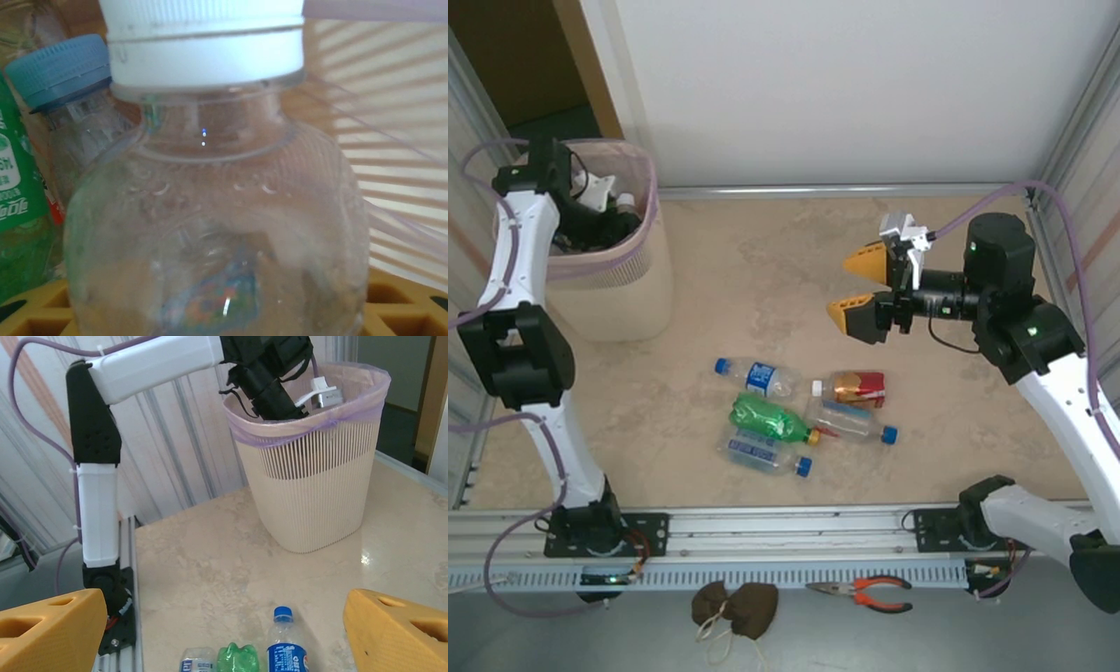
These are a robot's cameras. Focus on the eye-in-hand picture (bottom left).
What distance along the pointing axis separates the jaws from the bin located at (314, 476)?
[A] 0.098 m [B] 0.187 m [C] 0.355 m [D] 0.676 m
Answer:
C
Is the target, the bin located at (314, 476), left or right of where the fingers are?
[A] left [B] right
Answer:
B
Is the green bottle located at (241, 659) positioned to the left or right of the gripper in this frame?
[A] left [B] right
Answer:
B
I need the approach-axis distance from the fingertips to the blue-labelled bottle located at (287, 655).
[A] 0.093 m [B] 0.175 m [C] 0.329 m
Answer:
B
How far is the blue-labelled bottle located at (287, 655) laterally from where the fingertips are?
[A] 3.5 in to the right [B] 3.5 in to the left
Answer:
A
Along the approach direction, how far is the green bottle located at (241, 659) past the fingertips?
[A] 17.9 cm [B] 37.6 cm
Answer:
A
